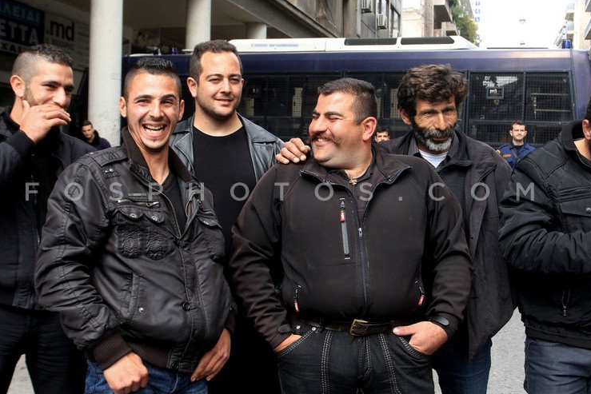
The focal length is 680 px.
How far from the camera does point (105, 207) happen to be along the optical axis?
2.30 metres

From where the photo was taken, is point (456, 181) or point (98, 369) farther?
point (456, 181)

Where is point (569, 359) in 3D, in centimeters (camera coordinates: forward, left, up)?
(268, -106, -63)

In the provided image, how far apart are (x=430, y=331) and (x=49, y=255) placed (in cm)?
137

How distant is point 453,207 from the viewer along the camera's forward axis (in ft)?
8.98

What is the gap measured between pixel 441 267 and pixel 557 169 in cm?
60

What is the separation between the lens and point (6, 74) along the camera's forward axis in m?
13.6

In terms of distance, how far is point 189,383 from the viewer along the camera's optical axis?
8.05ft

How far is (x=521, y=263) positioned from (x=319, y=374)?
872 millimetres

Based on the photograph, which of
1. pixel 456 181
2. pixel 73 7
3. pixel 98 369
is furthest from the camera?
pixel 73 7

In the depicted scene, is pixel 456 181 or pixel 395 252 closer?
pixel 395 252

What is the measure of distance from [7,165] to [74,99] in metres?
12.1

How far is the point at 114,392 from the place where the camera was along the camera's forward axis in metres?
2.25

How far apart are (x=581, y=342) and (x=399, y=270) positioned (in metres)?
0.79

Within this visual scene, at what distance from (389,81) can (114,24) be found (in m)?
4.76

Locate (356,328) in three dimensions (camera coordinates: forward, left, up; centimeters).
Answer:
(247, -22, -47)

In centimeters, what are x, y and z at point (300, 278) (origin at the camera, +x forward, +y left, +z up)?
(256, -2, -30)

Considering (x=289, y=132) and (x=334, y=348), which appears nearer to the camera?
(x=334, y=348)

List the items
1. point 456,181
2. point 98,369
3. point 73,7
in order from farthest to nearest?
1. point 73,7
2. point 456,181
3. point 98,369

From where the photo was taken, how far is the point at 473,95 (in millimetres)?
11698

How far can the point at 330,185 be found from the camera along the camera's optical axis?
2.59 meters

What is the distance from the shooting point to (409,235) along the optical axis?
255 centimetres

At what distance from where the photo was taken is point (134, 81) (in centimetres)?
255
